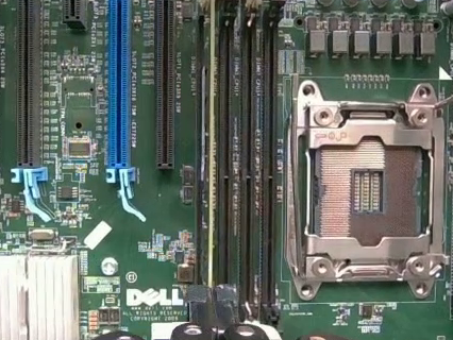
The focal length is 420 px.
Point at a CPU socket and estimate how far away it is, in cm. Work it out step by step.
Pixel: (365, 170)
Edges: (365, 104), (367, 281)
Size in pixels = sqrt((367 - 365)^2 + (281 - 104)^2) = 177 px
Actual size ≈ 8.3 cm
Depth = focal length * actual size / size in pixels = 420 * 8.3 / 177 = 19.7 cm
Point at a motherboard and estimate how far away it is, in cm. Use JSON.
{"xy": [195, 100], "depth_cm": 19.5}
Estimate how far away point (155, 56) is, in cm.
19.2
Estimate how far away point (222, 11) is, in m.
0.183
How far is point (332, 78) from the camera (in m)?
0.197
